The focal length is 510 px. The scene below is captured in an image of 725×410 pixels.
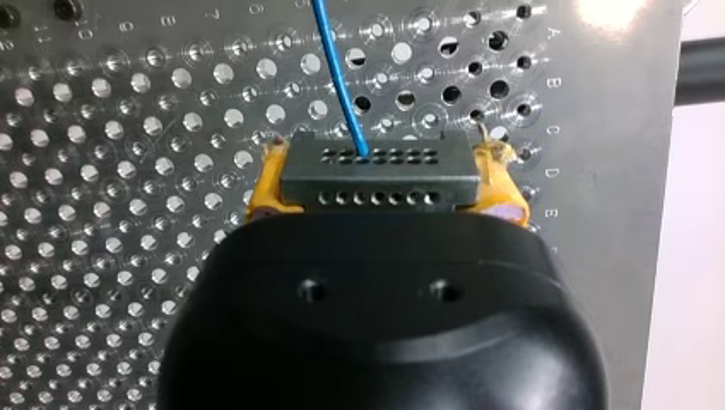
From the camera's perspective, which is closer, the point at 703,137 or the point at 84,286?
the point at 703,137

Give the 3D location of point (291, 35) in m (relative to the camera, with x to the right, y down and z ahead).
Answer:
(-0.031, -0.077, 0.226)

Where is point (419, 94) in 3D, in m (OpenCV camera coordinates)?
(0.026, -0.052, 0.232)

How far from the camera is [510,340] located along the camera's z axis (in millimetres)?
73

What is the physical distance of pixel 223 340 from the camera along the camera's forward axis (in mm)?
75

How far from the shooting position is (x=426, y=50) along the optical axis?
22.3 centimetres

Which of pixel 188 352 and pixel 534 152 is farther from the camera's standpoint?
pixel 534 152

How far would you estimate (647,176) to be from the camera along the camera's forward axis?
239 mm

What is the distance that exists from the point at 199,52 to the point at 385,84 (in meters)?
0.086

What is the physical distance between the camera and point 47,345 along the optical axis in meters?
0.324

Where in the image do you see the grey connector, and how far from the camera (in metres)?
(382, 175), 0.125 metres

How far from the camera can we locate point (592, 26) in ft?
0.698

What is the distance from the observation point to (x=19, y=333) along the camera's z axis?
32.2 centimetres

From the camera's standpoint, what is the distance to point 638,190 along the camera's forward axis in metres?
0.242

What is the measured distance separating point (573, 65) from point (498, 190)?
0.119m

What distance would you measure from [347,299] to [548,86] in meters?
0.184

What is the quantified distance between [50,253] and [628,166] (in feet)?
1.010

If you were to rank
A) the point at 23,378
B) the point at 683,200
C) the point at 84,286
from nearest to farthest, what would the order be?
the point at 683,200 < the point at 84,286 < the point at 23,378

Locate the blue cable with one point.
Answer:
(337, 77)
